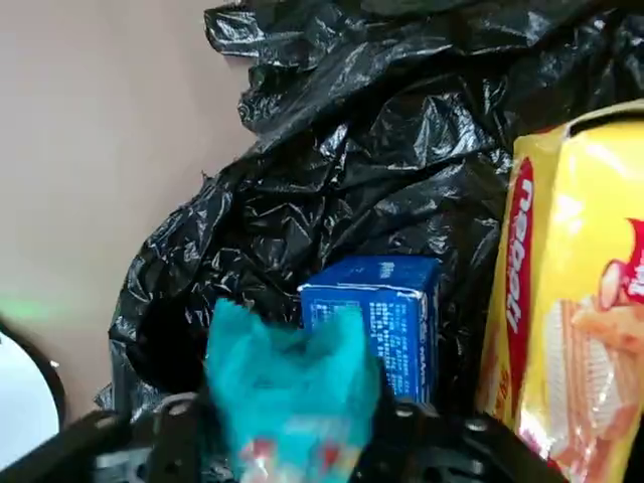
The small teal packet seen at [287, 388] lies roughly 41 mm from the fingertips.
